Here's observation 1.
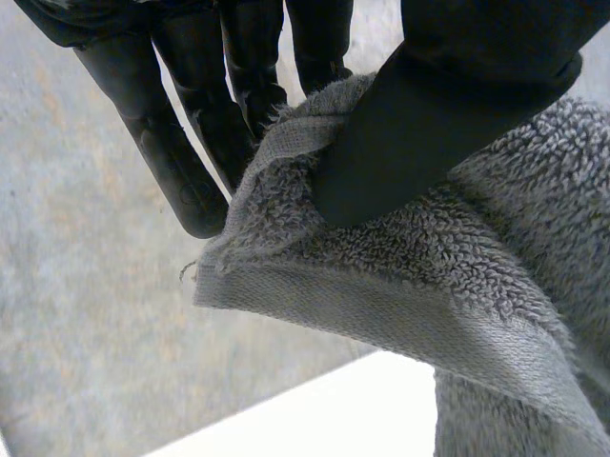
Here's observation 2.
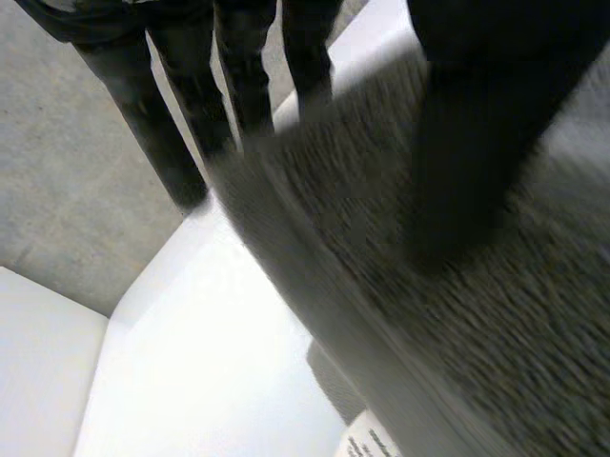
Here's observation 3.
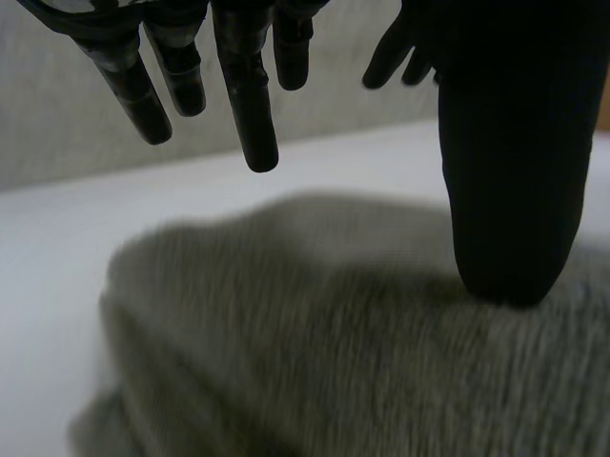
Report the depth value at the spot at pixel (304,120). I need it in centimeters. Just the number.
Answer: 72.8
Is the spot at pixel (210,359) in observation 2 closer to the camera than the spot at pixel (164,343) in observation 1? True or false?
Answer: True.
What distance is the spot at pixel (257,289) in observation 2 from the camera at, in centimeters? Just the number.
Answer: 27.4
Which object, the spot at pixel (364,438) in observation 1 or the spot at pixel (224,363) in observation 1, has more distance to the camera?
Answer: spot at pixel (224,363) in observation 1
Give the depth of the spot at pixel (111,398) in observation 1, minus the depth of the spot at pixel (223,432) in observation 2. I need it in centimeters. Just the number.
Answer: 40.0
